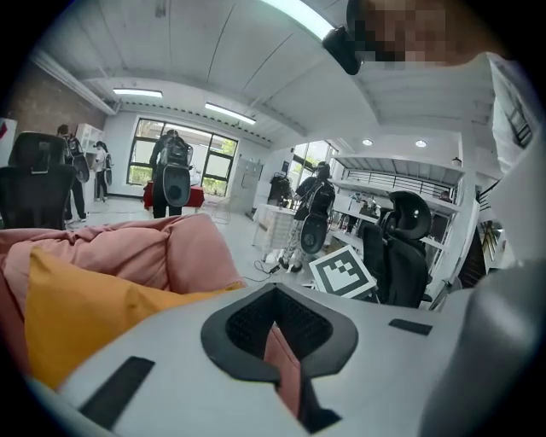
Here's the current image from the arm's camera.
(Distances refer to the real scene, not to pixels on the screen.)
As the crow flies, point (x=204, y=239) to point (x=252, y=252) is 1.88 m.
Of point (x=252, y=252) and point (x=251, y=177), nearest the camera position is point (x=252, y=252).
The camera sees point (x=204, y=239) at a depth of 0.28 m.
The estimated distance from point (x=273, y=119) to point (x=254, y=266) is 3.11 m.
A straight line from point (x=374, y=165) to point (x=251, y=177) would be 3.58 m long.
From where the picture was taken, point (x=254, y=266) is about 1.72 m away.
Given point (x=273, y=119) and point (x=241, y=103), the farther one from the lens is point (x=273, y=119).
